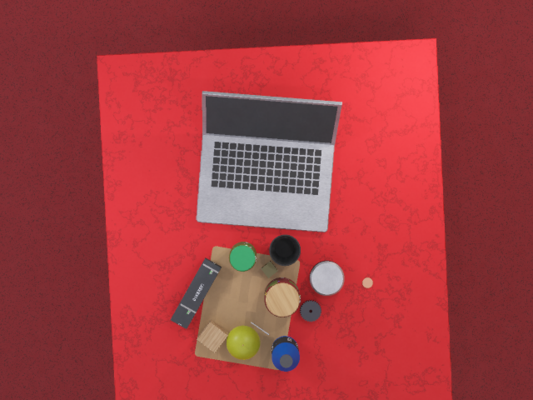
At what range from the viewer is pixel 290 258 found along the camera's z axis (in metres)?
3.151

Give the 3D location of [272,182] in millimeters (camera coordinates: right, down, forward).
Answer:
(15, -44, 3167)

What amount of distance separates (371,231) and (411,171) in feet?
0.582

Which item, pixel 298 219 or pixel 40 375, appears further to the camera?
pixel 40 375

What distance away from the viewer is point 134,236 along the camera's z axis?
3183 mm

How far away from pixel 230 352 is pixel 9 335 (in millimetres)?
1006

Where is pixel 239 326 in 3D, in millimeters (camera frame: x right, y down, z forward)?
(-66, 308, 3153)

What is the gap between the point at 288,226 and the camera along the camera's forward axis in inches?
124.83

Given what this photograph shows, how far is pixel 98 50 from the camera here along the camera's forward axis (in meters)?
3.845

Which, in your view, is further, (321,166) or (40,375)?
(40,375)

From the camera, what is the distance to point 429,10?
384.2 centimetres

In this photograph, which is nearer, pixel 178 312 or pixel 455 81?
pixel 178 312

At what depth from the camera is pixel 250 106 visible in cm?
301.9

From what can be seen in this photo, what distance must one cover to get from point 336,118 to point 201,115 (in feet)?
1.139

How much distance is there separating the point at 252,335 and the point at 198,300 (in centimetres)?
15.8

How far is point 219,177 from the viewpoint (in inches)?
124.66

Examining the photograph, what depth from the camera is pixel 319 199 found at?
10.395 feet
